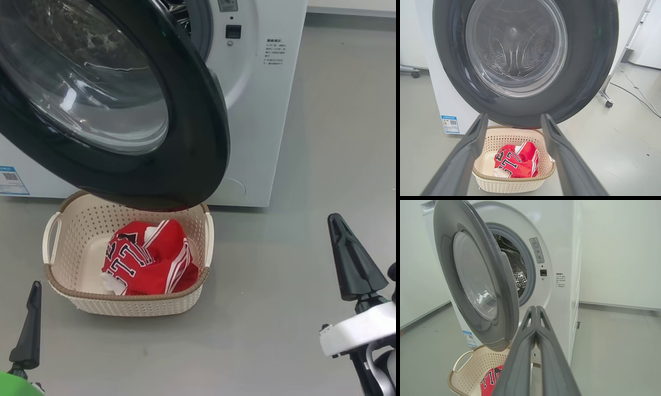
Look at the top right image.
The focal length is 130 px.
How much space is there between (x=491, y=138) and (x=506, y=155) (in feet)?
0.332

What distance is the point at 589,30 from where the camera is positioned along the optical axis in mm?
300

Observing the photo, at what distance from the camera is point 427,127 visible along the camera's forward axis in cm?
55.9

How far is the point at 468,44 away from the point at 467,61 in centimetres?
5.5

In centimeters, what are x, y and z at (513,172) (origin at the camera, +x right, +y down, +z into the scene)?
(-5.5, 24.2, 42.1)

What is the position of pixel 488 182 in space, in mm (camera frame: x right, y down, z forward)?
(-123, 250, 372)

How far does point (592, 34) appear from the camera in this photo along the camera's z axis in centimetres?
29.9

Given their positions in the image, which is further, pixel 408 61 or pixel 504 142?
pixel 408 61

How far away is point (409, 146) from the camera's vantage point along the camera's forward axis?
1.515ft

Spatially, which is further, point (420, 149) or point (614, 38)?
point (420, 149)

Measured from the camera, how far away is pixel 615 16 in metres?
0.266

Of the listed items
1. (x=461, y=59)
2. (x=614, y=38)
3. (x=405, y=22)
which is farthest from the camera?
(x=405, y=22)

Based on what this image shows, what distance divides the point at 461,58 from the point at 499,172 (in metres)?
0.406

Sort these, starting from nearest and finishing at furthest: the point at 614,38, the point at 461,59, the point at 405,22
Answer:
1. the point at 614,38
2. the point at 461,59
3. the point at 405,22

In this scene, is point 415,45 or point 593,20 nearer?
point 593,20

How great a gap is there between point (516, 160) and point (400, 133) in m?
0.509

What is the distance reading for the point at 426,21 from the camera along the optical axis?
1.311ft

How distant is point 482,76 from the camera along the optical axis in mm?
456

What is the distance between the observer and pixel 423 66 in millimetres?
968

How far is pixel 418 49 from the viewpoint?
0.902m

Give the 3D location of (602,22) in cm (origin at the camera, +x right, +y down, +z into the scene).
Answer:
(14.5, -15.1, 28.3)

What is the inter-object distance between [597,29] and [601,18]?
2.0 centimetres

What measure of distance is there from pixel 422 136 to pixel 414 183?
0.199m
